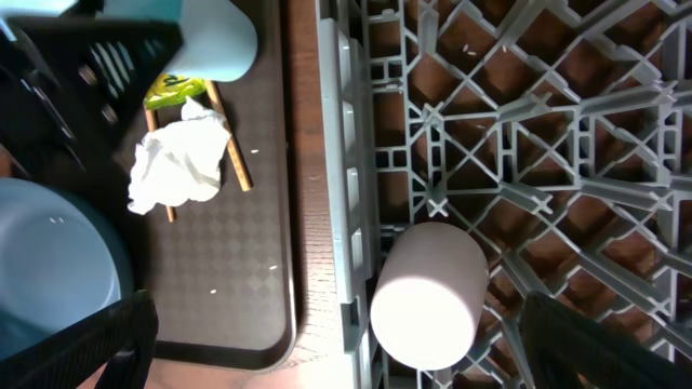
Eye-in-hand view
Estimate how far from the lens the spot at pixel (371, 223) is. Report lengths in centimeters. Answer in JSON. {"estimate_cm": 25.9}
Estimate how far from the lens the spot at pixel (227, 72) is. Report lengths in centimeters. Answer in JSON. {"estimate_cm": 27.1}
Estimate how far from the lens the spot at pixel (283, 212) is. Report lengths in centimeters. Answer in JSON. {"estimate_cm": 30.3}
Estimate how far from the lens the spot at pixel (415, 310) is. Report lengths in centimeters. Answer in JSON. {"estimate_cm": 18.8}
